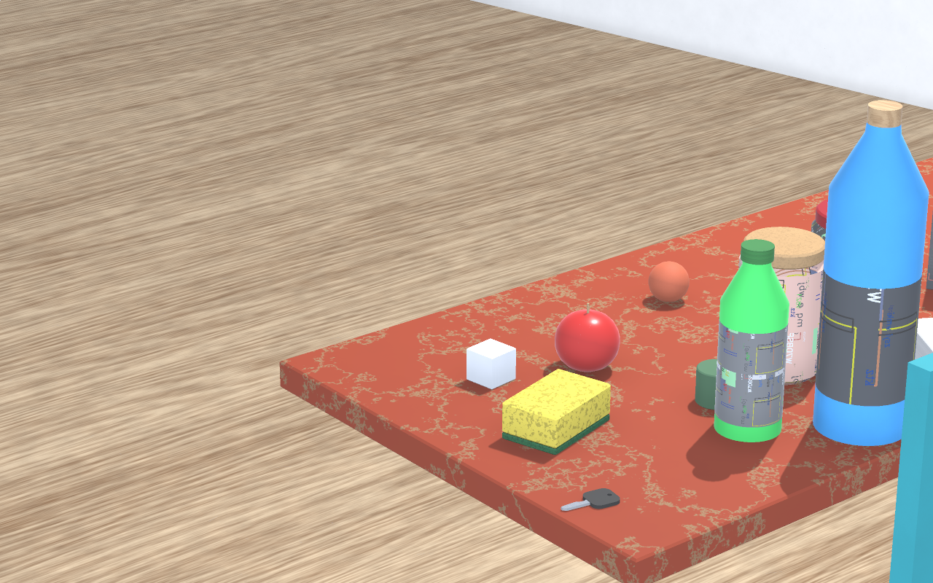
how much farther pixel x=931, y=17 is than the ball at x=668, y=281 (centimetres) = 334
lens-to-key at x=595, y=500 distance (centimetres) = 197
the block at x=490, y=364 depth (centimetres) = 217
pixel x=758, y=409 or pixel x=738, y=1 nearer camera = pixel x=758, y=409
